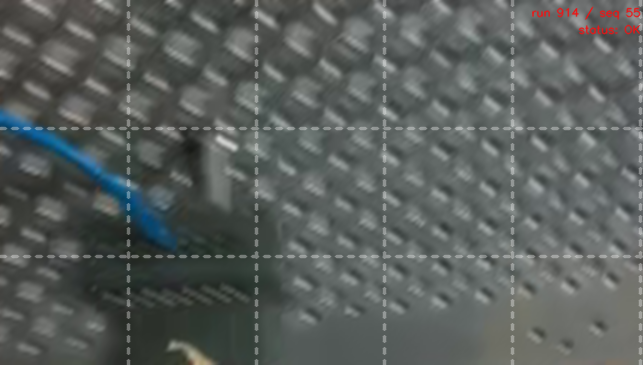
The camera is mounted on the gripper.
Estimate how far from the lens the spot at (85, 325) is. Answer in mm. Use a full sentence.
The distance from the camera to the spot at (85, 325) is 371 mm.
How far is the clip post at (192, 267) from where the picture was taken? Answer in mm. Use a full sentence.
In this image, the depth of the clip post at (192, 267) is roughly 223 mm.
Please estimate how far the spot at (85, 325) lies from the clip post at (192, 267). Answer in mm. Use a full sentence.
A straight line from the spot at (85, 325) to the clip post at (192, 267) would be 167 mm long.
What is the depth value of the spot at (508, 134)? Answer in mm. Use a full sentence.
The spot at (508, 134) is at a depth of 331 mm.
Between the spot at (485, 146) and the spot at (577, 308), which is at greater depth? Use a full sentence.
As for the spot at (485, 146) and the spot at (577, 308), the farther away is the spot at (577, 308).
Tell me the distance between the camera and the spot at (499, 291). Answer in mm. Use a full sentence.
Seen from the camera, the spot at (499, 291) lies at a depth of 379 mm.
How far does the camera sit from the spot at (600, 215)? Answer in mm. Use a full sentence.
Judging by eye, the spot at (600, 215) is 358 mm from the camera.
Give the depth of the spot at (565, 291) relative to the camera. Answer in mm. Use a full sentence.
In camera coordinates, the spot at (565, 291) has a depth of 383 mm.
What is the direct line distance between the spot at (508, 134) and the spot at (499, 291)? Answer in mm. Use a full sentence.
The direct distance between the spot at (508, 134) and the spot at (499, 291) works out to 82 mm.
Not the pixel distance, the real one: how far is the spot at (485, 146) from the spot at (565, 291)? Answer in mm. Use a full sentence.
As the crow flies, the spot at (485, 146) to the spot at (565, 291) is 93 mm.
